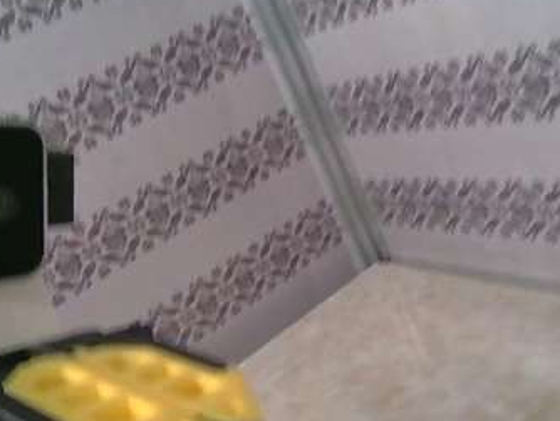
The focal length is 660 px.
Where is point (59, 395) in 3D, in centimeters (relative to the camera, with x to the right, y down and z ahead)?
(-4.6, 3.8, 13.5)

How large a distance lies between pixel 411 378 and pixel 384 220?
316 mm

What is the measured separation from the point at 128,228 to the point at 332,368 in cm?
28.9

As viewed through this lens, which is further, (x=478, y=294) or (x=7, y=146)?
(x=478, y=294)

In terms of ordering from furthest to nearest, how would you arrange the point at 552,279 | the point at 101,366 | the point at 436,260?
the point at 436,260, the point at 552,279, the point at 101,366

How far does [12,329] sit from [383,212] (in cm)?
74.7

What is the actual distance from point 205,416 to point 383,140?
0.720 m

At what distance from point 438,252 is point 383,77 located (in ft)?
0.759

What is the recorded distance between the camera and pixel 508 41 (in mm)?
603

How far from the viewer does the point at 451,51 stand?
0.663m

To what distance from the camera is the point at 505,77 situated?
0.627 metres

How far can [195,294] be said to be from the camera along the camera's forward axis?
0.826 metres

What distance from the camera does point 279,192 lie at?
0.879m

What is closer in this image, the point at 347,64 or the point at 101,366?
the point at 101,366

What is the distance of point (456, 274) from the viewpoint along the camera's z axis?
0.804 meters

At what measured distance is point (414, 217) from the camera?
2.769 ft

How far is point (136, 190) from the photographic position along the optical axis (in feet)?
2.576

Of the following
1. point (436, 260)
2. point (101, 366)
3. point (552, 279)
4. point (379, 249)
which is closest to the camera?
point (101, 366)

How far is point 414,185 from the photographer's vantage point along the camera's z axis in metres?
0.814

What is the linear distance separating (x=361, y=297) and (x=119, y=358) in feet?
2.241

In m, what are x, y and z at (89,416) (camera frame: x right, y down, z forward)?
(-0.037, 0.040, 0.125)

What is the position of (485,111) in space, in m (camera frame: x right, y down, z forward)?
(0.205, -0.097, 0.665)

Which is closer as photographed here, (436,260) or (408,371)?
(408,371)
